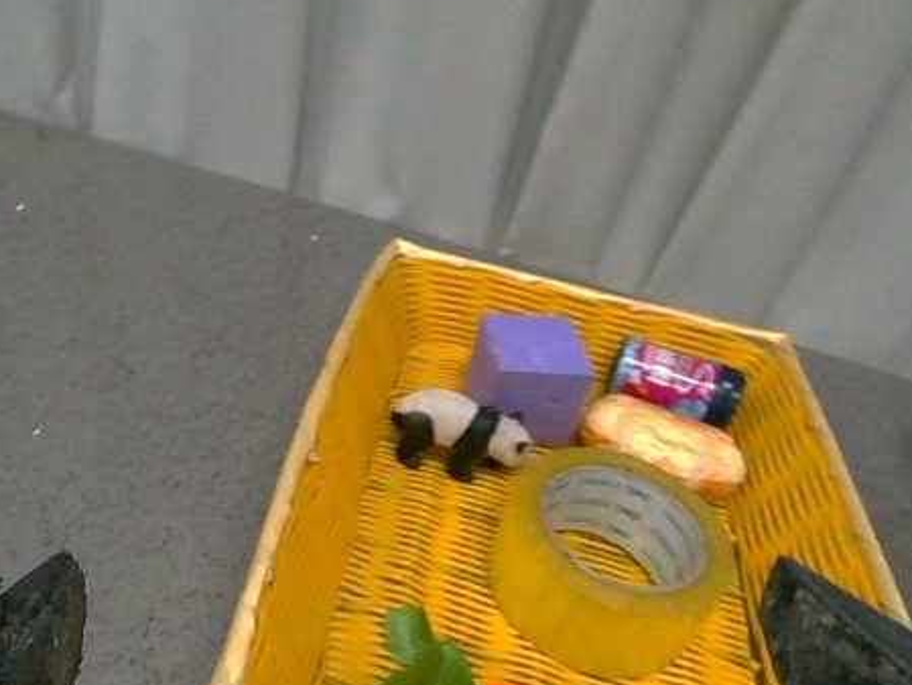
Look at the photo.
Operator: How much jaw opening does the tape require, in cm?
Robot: 10.3 centimetres
